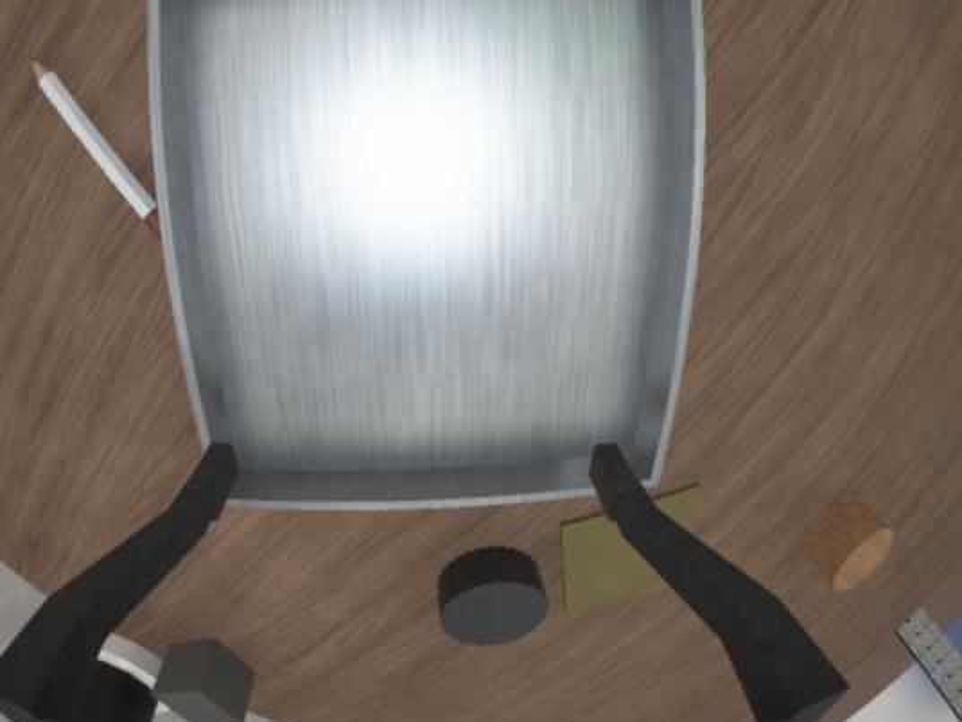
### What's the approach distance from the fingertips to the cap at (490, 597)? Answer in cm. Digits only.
4

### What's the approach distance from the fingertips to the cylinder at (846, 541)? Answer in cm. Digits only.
3

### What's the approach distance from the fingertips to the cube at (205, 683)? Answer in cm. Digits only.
2

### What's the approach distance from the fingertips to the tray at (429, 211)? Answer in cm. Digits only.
6

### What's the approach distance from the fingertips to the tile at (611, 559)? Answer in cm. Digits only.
6

